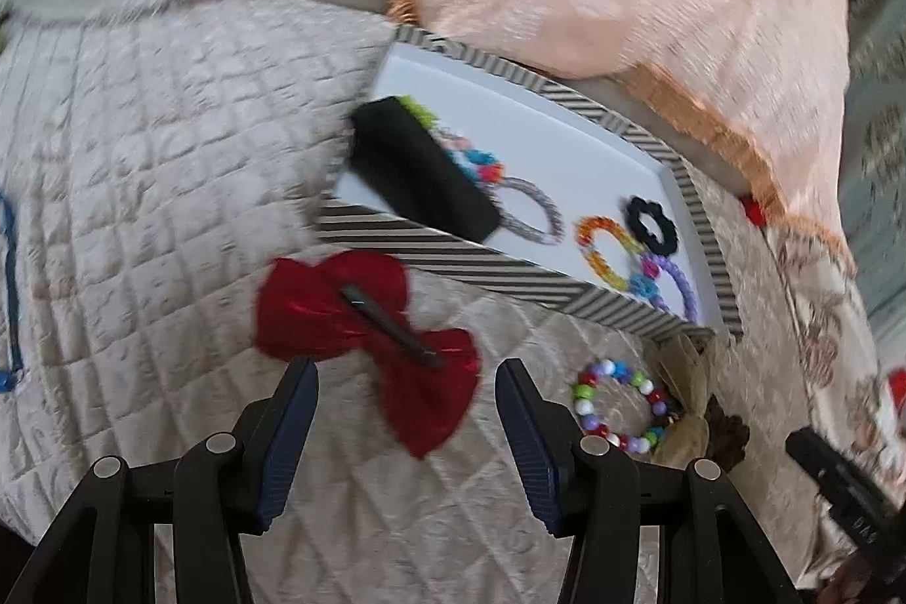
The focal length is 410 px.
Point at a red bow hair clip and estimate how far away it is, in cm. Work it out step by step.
Location: (306, 314)
Endpoints: (272, 266), (469, 401)
Size in the image = sqrt((469 - 272)^2 + (401 - 266)^2) = 239 px
Real size ≈ 11.0 cm
Distance from the camera = focal length * real size / size in the image = 410 * 11.0 / 239 = 18.9 cm
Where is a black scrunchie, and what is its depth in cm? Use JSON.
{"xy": [638, 208], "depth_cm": 31.7}
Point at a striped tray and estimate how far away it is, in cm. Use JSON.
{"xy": [342, 223], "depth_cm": 20.1}
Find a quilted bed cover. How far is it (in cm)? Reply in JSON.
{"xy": [160, 155], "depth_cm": 21.8}
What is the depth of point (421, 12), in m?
0.38
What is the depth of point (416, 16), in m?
0.40
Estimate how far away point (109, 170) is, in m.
0.20
